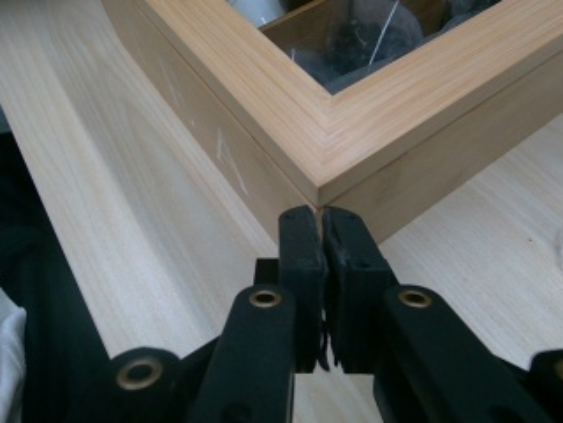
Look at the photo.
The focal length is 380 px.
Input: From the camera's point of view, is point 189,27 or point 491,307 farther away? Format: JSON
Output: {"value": "point 491,307"}
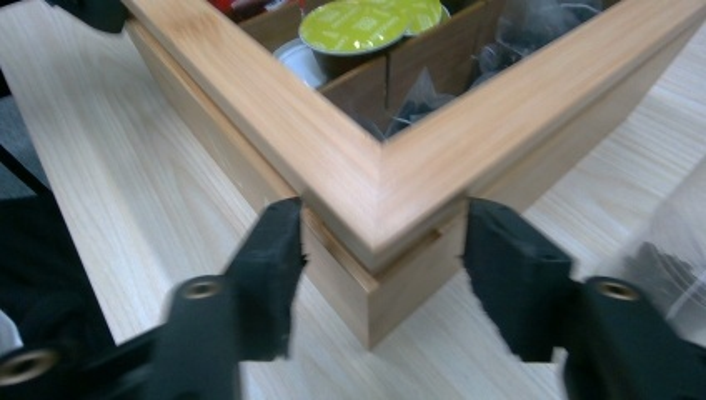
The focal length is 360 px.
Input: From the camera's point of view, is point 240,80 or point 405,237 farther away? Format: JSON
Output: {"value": "point 240,80"}
